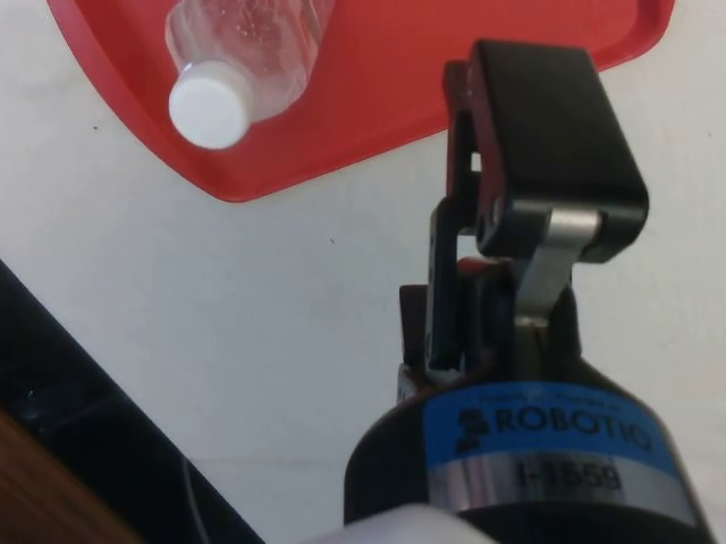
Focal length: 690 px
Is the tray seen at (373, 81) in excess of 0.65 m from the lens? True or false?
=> False
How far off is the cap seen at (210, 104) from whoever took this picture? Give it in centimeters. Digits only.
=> 27.1
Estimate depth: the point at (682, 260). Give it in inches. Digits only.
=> 22.8
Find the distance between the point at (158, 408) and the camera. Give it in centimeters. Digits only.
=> 74.2
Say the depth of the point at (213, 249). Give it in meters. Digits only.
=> 0.603
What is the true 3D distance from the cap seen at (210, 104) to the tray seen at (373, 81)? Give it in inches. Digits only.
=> 9.7
